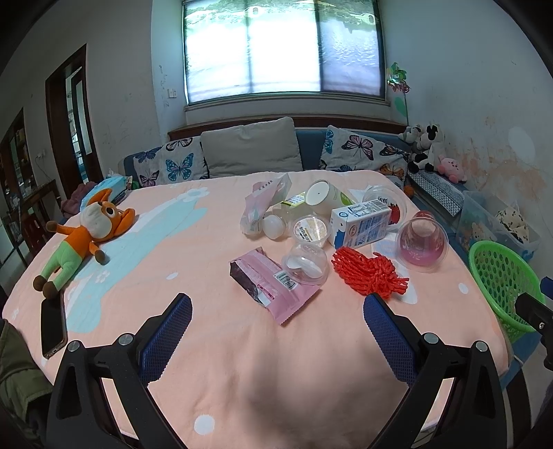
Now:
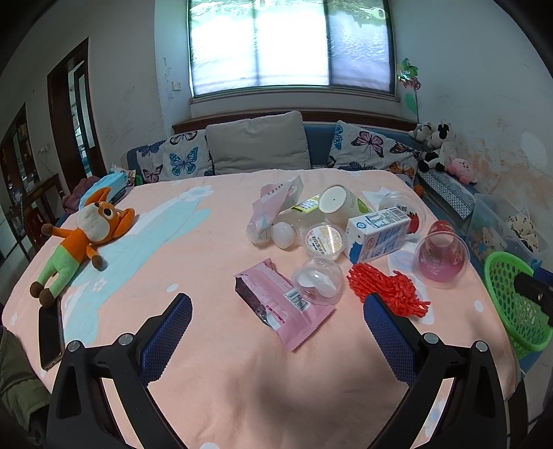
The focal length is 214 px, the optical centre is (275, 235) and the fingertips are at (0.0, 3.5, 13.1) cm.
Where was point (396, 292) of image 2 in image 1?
[375, 270]
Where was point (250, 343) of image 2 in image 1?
[243, 317]
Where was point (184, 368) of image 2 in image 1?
[184, 344]
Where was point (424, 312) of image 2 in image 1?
[405, 288]
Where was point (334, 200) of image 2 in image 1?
[318, 194]
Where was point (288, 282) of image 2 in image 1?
[277, 265]
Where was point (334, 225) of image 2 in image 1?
[320, 216]
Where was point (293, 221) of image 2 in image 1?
[283, 214]
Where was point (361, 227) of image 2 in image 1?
[343, 216]
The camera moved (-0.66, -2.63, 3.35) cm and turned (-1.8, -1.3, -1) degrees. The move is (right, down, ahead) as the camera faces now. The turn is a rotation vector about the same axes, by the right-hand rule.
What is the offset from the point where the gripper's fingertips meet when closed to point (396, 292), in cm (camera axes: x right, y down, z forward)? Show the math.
In image 1: (375, 270)
Lens distortion: too large to triangulate
Depth ≈ 20.6 cm
Right of the camera ≈ 13.5 cm
Down from the camera ≈ 6.5 cm
From the fingertips = (right, down, depth) − fingertips = (13.5, 6.5, 20.6) − (0.0, 3.5, 13.1) = (13.5, 3.0, 7.5) cm
Is that point where the fingertips would close? no
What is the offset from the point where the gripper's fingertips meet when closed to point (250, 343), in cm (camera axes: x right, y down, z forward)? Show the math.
In image 1: (243, 317)
Lens distortion: too large to triangulate
Depth ≈ 21.7 cm
Right of the camera ≈ -2.9 cm
Down from the camera ≈ 12.2 cm
From the fingertips = (right, down, depth) − fingertips = (-2.9, 12.2, 21.7) − (0.0, 3.5, 13.1) = (-2.9, 8.7, 8.6) cm
Is that point where the fingertips would close? no
